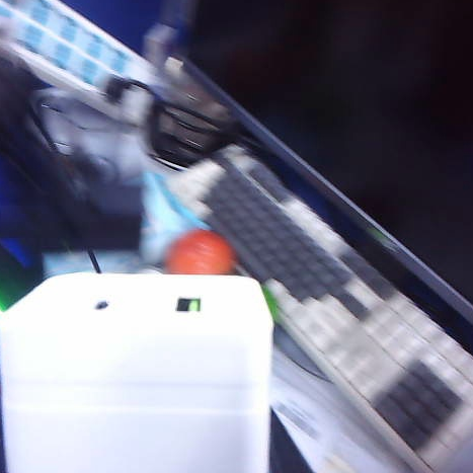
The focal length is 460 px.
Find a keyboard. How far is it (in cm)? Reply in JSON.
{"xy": [422, 391], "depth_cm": 46.8}
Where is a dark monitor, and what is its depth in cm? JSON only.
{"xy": [382, 83], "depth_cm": 35.1}
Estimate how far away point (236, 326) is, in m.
0.077
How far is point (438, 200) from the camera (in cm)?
35.6
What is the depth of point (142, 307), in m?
0.082
